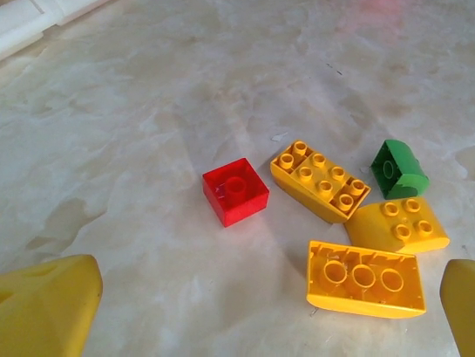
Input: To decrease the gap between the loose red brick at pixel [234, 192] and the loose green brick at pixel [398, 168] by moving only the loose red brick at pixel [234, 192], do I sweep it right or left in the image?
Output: right
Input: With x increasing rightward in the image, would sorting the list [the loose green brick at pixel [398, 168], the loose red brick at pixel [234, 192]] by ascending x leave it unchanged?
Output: no
